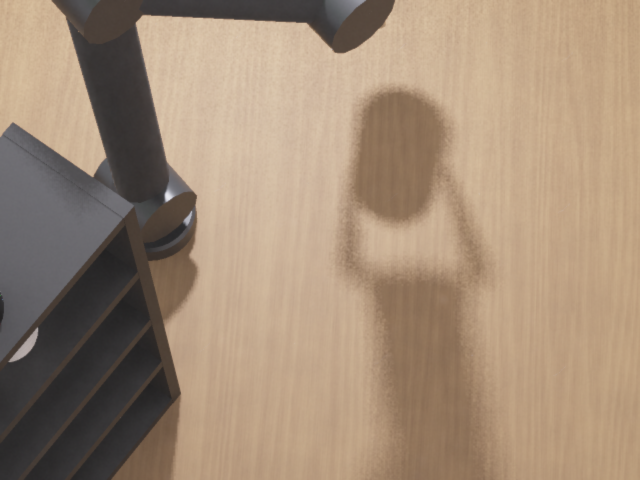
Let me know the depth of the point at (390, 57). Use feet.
approximately 8.4 ft
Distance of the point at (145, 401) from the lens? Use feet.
approximately 7.7 ft
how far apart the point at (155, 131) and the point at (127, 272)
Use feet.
approximately 0.9 ft
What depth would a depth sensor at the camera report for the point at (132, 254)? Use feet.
approximately 6.4 ft
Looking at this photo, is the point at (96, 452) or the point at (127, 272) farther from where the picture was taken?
the point at (96, 452)
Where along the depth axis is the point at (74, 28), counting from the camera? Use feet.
approximately 6.4 ft
